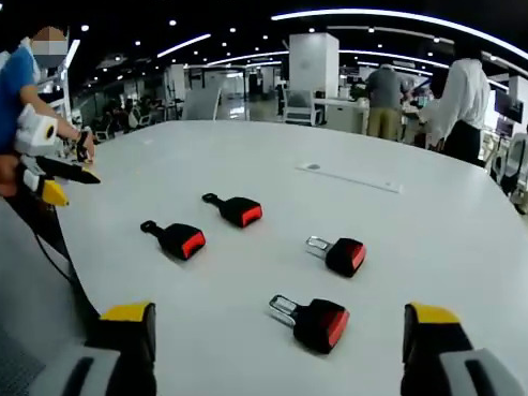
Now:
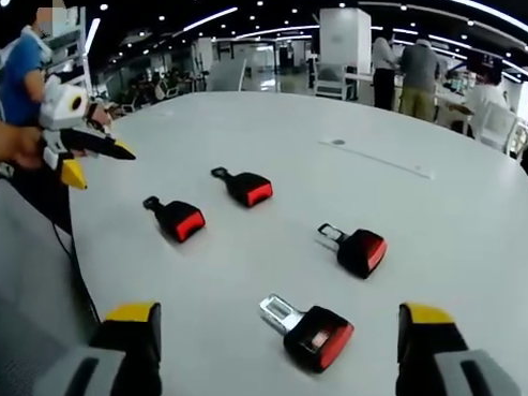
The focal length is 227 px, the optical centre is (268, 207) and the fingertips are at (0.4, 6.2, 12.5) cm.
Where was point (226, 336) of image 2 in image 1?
[240, 334]
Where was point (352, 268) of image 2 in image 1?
[339, 270]
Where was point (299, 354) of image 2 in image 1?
[306, 340]
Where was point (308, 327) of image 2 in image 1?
[312, 317]
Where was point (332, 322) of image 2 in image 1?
[331, 310]
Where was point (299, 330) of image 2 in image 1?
[304, 320]
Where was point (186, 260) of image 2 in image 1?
[192, 275]
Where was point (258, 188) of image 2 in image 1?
[250, 210]
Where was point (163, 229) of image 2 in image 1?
[164, 249]
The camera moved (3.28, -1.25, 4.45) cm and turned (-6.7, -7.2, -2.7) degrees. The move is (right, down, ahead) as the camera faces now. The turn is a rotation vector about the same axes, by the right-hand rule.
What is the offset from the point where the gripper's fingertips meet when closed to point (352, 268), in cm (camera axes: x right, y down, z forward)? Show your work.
In image 1: (339, 270)
Lens distortion: small
Corrected for the turn = (339, 270) rotated by (6.7, 7.2, 2.7) degrees = (367, 248)
Shift in y = 248 - 268 = -20 px
Pixels from centre = 248 - 207 = 41 px
Depth = (focal length * move down - pixels from centre * move ahead) / shift = (227 * (-1.25) - 41 * 4.45) / (-20) = (-283.75 - 182.45) / (-20) = -466.2 / (-20) = 23.3 cm
Right of the camera: about 9.3 cm
Down from the camera: about 6.8 cm
Offset = (right, down, depth) - fingertips = (9.3, 6.8, 23.3) - (0.4, 6.2, 12.5) = (8.9, 0.6, 10.8) cm
Is that point where the fingertips would close? no
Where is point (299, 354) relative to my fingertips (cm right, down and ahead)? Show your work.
In image 1: (306, 340)
Lens distortion: too large to triangulate
Depth: about 15.9 cm
Right of the camera: about 2.5 cm
Down from the camera: about 12.3 cm
Offset = (right, down, depth) - fingertips = (2.5, 12.3, 15.9) - (0.4, 6.2, 12.5) = (2.1, 6.1, 3.4) cm
Is that point where the fingertips would close? no
